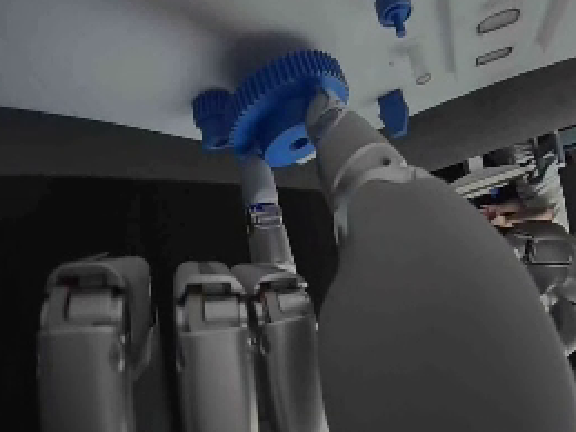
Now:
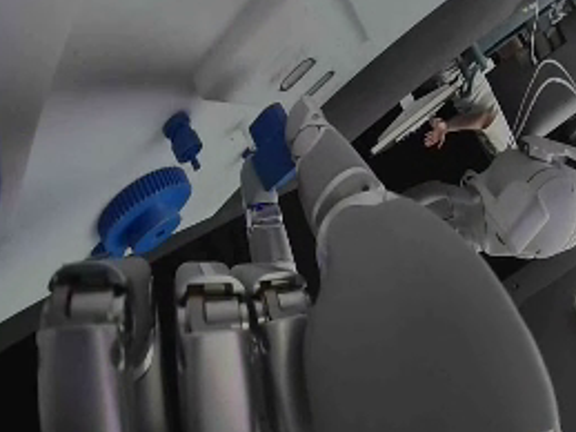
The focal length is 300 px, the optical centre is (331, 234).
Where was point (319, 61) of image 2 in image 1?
[521, 23]
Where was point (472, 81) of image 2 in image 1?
[545, 170]
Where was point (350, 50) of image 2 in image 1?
[536, 37]
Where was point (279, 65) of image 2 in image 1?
out of view
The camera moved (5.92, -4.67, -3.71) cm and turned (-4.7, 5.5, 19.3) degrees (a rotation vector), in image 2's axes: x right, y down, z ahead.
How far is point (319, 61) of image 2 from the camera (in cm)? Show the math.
In image 1: (521, 23)
Lens distortion: too large to triangulate
Estimated depth ≈ 16.2 cm
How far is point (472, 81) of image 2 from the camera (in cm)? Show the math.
In image 1: (545, 170)
Lens distortion: too large to triangulate
Estimated depth ≈ 130.3 cm
